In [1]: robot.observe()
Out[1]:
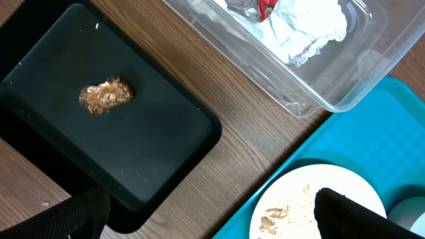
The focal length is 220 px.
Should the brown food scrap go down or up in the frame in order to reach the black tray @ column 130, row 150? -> down
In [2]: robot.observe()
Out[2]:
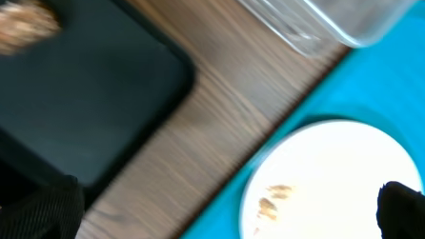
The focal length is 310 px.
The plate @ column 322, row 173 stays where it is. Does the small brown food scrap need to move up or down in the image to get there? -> down
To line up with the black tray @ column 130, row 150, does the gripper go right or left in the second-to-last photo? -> left
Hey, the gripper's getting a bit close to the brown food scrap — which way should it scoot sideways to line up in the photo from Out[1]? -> left
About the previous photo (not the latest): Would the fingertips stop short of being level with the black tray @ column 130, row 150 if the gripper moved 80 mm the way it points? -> Yes
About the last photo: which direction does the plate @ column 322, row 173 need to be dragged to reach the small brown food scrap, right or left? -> left
